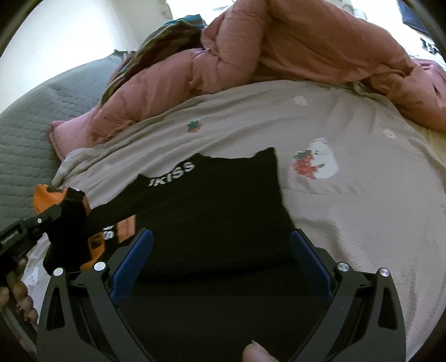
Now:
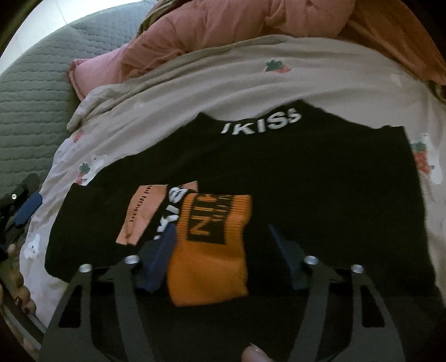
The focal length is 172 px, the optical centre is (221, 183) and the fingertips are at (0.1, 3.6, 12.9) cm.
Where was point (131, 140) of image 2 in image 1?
[102, 194]
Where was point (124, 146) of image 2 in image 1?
[98, 198]
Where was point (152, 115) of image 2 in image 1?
[114, 176]
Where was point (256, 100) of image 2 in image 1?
[174, 158]
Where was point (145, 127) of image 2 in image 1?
[110, 185]
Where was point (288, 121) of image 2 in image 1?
[184, 171]
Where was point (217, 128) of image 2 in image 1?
[147, 182]
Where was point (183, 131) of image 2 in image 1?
[130, 186]
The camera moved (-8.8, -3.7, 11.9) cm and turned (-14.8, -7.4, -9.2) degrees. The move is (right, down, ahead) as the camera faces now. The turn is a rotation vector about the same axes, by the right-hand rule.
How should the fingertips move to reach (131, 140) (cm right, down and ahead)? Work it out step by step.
In image 1: (102, 194)
Lens distortion: too large to triangulate
Estimated depth ≈ 25.7 cm
Right of the camera ≈ -15.2 cm
Down from the camera ≈ -7.2 cm
Offset = (right, down, depth) − fingertips = (-15.2, -7.2, 25.7) − (0.1, 3.6, 12.9) = (-15.3, -10.8, 12.8) cm
Between the fingers? no
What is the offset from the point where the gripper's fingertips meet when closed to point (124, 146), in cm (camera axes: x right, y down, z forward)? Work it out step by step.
In image 1: (98, 198)
Lens distortion: too large to triangulate
Estimated depth ≈ 25.6 cm
Right of the camera ≈ -16.7 cm
Down from the camera ≈ -6.3 cm
Offset = (right, down, depth) − fingertips = (-16.7, -6.3, 25.6) − (0.1, 3.6, 12.9) = (-16.8, -9.9, 12.7) cm
Between the fingers? no
